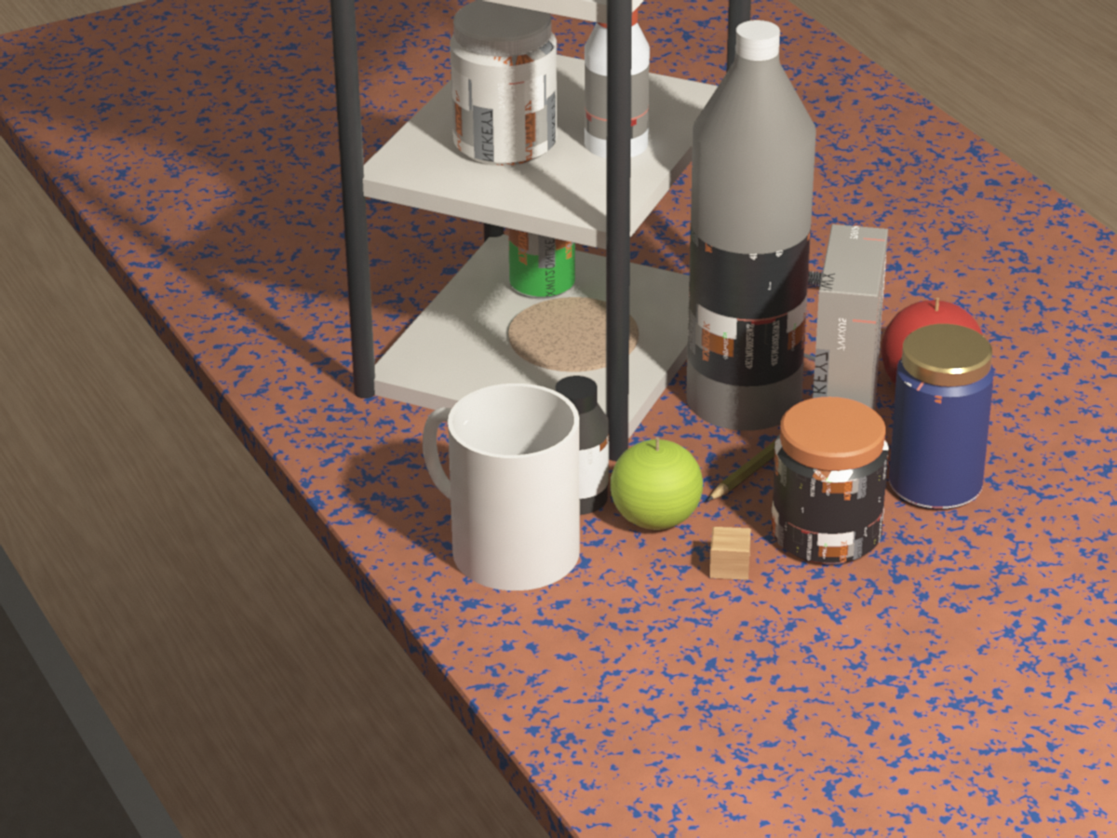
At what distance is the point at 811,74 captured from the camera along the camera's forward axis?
249.9 cm

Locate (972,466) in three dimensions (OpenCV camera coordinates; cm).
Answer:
(29.5, 3.4, 192.3)

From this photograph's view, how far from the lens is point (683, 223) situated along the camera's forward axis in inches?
89.72

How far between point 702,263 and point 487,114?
0.623ft

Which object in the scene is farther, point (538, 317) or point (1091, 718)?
point (538, 317)

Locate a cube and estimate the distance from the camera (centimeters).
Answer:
[730,553], 186.5 centimeters

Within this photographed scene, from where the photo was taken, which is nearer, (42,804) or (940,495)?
(42,804)

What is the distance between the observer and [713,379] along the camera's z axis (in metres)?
2.011

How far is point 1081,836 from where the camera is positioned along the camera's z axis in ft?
5.465

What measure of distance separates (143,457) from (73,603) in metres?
0.274

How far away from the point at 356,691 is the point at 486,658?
1.001 m

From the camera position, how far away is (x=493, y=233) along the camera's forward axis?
223.2 centimetres

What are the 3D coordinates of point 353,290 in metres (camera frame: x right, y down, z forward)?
(-0.153, -0.095, 2.012)

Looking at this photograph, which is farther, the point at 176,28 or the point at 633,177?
the point at 176,28

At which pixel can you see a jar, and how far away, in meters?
(941,416), 1.891 meters

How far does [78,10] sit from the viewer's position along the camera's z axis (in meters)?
4.098

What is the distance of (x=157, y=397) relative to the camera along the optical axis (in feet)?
10.626

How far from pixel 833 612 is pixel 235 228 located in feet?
2.280

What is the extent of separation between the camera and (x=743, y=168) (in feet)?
6.234
